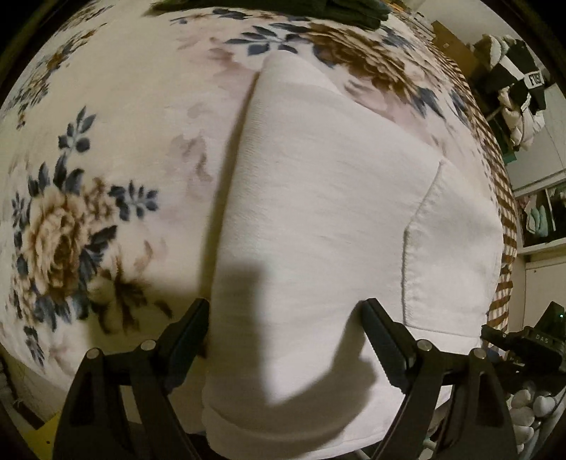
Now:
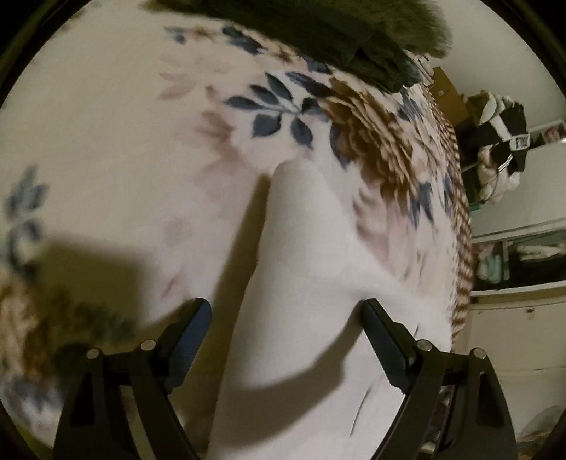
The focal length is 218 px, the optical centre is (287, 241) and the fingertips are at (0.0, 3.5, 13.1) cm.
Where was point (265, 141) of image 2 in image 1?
[258, 56]
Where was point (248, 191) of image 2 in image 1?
[248, 82]
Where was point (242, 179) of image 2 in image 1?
[243, 76]
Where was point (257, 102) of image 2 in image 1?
[248, 39]
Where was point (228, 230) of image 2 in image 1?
[235, 103]
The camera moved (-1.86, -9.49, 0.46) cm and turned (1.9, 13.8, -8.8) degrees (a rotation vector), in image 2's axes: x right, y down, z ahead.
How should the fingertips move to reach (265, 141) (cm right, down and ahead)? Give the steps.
In image 1: (258, 56)
Lens distortion: too large to triangulate
Depth ≈ 13.0 cm
Right of the camera ≈ -1.4 cm
Down from the camera ≈ -6.5 cm
From the fingertips = (right, down, depth) - fingertips = (-1.4, -6.5, 13.0) - (0.0, 3.5, 13.1) = (-1.4, -10.0, -0.1) cm
If I closed now, would that point be between the fingertips? no
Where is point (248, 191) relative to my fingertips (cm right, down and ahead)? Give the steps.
In image 1: (248, 82)
Lens distortion: too large to triangulate
Depth ≈ 12.3 cm
Right of the camera = (x - centre x) · depth / focal length = (248 - 287) · 12.3 / 218 = -2.2 cm
Down from the camera = (y - centre y) · depth / focal length = (191 - 241) · 12.3 / 218 = -2.8 cm
From the fingertips = (right, down, depth) - fingertips = (-2.2, -2.8, 12.3) - (0.0, 3.5, 13.1) = (-2.2, -6.3, -0.8) cm
If I closed now, would that point be between the fingertips? no
